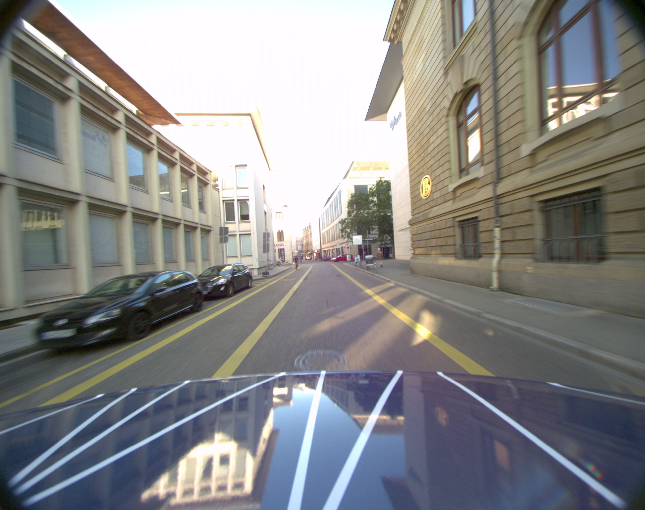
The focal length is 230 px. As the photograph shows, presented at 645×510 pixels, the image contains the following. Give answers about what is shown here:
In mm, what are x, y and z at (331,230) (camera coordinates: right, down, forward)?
(2297, -8514, 71194)

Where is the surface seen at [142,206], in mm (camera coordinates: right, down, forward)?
(-9215, -2609, 11510)

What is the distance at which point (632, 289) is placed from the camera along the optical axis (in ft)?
13.5

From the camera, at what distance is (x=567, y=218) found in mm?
6006

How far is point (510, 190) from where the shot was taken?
21.5 feet

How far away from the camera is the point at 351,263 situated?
101 feet

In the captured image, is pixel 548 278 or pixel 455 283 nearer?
pixel 548 278

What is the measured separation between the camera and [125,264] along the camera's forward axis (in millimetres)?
10167

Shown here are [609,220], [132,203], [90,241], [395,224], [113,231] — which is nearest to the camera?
[609,220]

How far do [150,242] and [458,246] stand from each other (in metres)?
15.0

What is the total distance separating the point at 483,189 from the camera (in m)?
7.98

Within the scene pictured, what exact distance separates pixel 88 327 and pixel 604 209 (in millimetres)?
10408

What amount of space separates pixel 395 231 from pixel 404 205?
5.18m

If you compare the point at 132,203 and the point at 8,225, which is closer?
the point at 8,225

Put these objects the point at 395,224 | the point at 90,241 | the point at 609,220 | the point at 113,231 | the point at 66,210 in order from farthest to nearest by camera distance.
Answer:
the point at 395,224
the point at 113,231
the point at 90,241
the point at 66,210
the point at 609,220

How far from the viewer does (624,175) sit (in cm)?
419

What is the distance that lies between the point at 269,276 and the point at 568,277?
712 inches

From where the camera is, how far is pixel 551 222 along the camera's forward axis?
5.89 m

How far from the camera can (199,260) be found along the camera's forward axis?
1604 centimetres

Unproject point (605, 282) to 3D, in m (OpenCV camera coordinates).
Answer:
(5.58, 0.49, 4.49)

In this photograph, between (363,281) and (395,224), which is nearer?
(363,281)

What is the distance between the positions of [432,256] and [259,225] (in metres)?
16.7

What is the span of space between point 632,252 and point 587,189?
1530 millimetres
